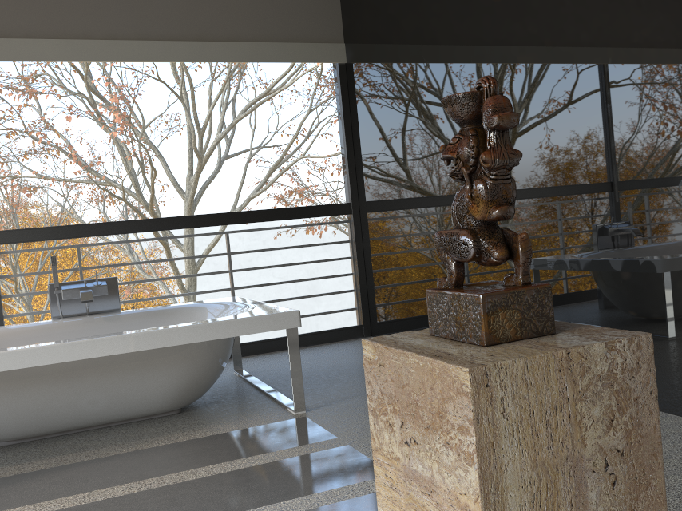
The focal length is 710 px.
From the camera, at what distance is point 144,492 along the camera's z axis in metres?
2.58

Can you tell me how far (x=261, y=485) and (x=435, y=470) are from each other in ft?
5.62

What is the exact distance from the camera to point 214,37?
5208 mm

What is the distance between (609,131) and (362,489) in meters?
1.81

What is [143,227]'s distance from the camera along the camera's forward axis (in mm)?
5053

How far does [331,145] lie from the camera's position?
7769mm

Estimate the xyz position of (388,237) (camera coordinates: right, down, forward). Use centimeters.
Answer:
(35, -13, 519)

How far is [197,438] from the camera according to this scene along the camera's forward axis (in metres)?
3.22

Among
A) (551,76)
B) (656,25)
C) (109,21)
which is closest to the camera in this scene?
(656,25)

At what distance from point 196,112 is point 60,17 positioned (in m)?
12.7

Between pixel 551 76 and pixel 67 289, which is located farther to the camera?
pixel 67 289

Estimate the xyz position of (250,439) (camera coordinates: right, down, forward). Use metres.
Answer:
(-0.40, 0.80, 3.11)

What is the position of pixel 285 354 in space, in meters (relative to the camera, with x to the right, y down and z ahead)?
(-0.41, 0.73, 5.25)

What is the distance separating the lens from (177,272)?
1806 cm

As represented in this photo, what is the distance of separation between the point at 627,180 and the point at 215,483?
80.5 inches

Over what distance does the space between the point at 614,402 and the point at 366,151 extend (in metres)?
4.58

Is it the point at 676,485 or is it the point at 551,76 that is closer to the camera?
the point at 676,485

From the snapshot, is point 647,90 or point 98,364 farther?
point 98,364

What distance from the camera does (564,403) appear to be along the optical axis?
89cm

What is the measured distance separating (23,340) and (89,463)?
1.34 meters

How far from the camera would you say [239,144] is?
283 inches

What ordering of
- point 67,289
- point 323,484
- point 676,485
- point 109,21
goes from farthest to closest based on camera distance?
point 109,21 → point 67,289 → point 323,484 → point 676,485

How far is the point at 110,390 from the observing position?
3417 mm
